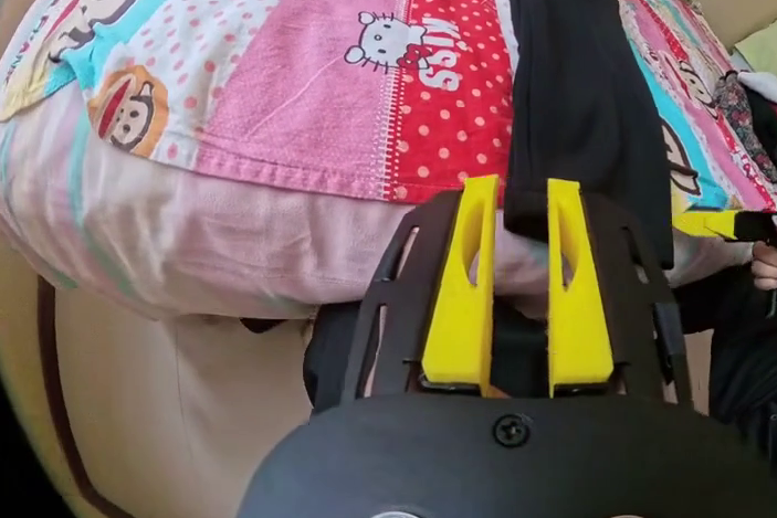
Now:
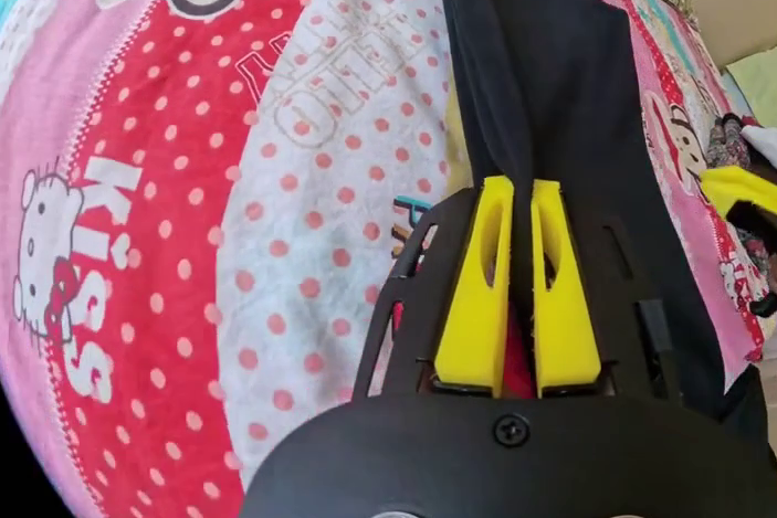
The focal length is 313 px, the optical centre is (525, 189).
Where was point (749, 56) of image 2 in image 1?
[754, 34]
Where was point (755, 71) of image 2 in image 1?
[760, 45]
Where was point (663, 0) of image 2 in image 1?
out of view
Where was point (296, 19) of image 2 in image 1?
out of view
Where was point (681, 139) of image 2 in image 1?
[689, 80]
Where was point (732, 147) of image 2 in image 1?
[730, 87]
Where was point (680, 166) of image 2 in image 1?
[690, 94]
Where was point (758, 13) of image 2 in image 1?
out of view
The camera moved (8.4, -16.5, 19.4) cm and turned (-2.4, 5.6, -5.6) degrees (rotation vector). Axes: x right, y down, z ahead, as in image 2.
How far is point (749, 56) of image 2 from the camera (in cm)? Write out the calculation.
In image 1: (754, 34)
Lens distortion: too large to triangulate
Depth by eye ≈ 171.7 cm
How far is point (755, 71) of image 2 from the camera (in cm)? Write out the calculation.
In image 1: (760, 45)
Lens distortion: too large to triangulate
Depth by eye ≈ 168.6 cm
